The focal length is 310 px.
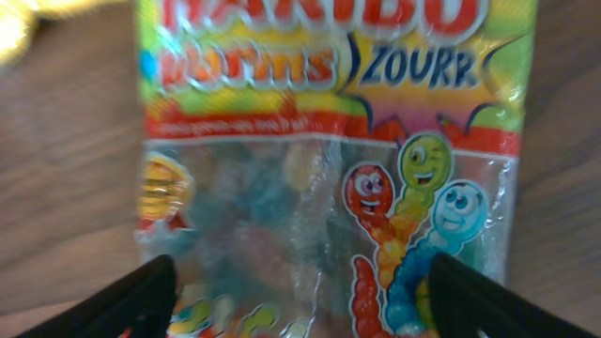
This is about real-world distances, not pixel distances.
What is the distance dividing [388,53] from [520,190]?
7.0cm

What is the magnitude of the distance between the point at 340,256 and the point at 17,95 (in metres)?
0.15

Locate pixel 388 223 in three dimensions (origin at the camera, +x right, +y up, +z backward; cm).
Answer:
(2.9, -1.8, -9.8)

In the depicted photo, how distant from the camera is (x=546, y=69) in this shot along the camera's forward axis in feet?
0.36

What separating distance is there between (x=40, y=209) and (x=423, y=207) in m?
0.15

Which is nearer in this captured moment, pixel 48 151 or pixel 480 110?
pixel 480 110

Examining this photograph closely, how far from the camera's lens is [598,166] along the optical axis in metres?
0.11

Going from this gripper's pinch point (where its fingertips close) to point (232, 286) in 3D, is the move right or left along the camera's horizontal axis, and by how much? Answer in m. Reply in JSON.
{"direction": "left", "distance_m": 0.021}

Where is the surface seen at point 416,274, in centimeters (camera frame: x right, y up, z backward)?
(3.3, -3.0, -8.4)

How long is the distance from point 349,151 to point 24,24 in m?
0.14

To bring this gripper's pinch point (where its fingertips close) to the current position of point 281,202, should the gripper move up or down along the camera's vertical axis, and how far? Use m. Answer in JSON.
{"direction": "up", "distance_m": 0.023}

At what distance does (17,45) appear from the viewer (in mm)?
126

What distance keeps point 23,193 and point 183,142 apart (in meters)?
0.09

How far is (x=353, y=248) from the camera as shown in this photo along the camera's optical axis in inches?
3.89

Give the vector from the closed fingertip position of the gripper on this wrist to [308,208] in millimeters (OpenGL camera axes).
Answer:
(4, 21, -7)

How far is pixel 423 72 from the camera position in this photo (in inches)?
3.90

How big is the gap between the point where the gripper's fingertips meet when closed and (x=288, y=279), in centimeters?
0.7

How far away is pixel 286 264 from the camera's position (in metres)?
0.10

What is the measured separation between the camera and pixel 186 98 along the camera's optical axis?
0.10 meters

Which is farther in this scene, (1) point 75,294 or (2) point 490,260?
(1) point 75,294

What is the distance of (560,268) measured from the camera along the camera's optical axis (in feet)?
0.36

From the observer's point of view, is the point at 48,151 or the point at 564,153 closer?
the point at 564,153

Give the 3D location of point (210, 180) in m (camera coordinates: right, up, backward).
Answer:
(-0.030, -0.005, -0.104)

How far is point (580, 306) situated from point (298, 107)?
4.82 inches

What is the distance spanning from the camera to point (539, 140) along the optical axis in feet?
0.36
